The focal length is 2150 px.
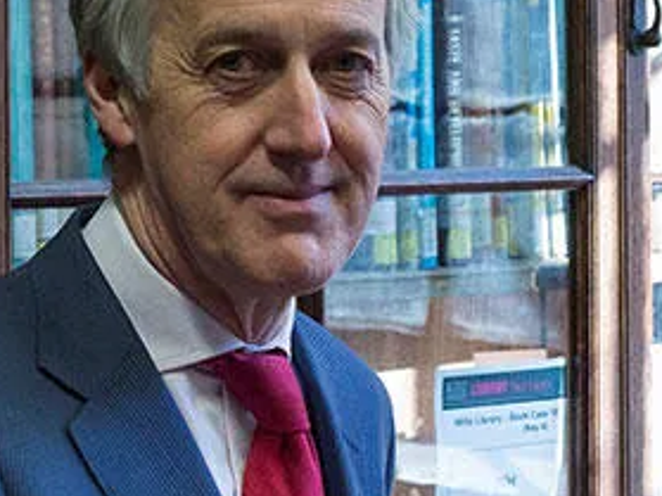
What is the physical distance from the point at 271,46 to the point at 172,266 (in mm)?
185

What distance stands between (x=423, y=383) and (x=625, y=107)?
420mm

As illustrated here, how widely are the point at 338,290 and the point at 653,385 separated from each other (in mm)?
469

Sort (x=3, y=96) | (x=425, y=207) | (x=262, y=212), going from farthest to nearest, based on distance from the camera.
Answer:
1. (x=425, y=207)
2. (x=3, y=96)
3. (x=262, y=212)

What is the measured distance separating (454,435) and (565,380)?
0.16 m

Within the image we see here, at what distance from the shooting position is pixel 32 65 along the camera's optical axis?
2234 millimetres

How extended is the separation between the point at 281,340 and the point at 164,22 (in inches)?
10.8

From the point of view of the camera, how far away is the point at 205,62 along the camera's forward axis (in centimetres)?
156

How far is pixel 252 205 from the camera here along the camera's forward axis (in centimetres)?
157

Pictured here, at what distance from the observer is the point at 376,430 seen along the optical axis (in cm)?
182

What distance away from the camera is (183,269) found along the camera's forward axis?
161cm

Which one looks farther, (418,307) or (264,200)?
(418,307)

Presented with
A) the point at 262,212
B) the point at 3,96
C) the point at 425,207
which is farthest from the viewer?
the point at 425,207

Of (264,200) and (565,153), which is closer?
(264,200)

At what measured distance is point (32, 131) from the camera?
2.22m

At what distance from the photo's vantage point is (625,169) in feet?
8.69

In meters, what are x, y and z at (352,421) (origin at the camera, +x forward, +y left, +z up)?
(1.78, -0.02, -0.14)

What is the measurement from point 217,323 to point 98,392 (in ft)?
0.43

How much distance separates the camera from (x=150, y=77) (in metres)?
1.58

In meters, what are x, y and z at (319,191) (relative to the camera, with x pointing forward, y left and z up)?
(1.59, 0.01, 0.04)

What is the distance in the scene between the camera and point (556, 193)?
2628 millimetres

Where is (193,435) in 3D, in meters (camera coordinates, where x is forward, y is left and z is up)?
(1.58, 0.10, -0.14)
